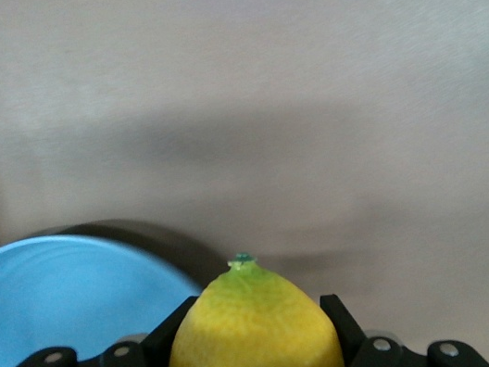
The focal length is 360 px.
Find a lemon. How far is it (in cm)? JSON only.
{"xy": [253, 337], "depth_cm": 10.4}
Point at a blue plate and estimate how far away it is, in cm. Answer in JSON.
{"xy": [80, 293], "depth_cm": 22.5}
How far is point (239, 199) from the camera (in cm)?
20.9
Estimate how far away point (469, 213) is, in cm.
19.9
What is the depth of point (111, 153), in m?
0.208
